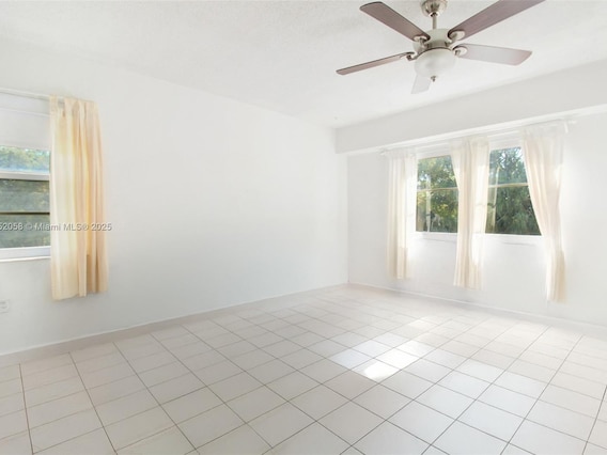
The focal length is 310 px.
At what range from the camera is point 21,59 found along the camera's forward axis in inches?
110

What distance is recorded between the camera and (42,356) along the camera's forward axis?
2.90 metres

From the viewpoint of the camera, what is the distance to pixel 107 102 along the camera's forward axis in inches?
125

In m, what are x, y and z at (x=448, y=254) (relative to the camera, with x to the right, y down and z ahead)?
(2.10, 0.39, 4.35)

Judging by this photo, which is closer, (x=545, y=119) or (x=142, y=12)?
(x=142, y=12)

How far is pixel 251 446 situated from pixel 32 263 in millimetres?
2583

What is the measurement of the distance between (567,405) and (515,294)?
6.31 feet

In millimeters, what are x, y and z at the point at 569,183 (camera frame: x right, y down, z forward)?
(2965, -495, 3294)

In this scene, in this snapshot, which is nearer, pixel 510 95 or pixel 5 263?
pixel 5 263

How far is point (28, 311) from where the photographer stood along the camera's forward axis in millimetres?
2854

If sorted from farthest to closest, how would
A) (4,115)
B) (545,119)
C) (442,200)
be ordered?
(442,200)
(545,119)
(4,115)

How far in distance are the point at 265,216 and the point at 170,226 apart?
4.26 feet

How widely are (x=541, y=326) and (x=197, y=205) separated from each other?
14.1 ft

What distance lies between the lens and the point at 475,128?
12.2ft

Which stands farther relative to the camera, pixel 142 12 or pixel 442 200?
pixel 442 200

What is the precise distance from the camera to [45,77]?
9.49 ft

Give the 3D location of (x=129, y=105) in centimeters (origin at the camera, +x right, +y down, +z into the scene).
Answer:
(-182, -129, 331)

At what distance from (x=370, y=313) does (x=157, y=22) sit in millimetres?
3754

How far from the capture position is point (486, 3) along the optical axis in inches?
82.5

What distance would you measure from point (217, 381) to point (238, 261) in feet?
6.14

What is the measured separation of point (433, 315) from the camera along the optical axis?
153 inches

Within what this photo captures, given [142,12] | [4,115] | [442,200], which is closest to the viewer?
[142,12]

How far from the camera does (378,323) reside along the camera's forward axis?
367cm
